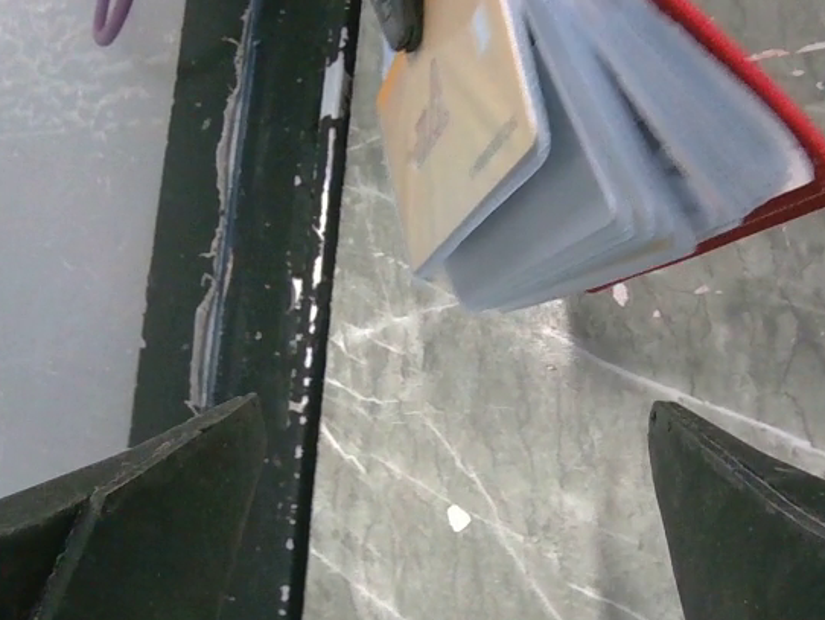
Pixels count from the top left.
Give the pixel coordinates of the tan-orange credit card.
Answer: x=458, y=110
